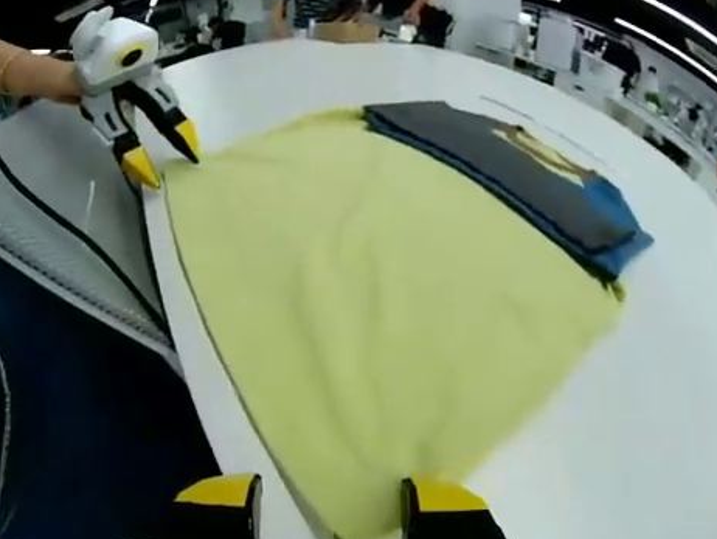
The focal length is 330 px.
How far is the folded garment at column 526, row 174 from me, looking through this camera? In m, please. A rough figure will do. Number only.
0.28

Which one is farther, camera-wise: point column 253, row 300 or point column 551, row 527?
point column 253, row 300

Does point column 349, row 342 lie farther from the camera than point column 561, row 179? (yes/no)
no

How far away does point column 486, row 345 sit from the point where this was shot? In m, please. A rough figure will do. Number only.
0.15

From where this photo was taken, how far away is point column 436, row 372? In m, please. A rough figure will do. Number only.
0.14

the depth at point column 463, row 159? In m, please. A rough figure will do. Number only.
0.28

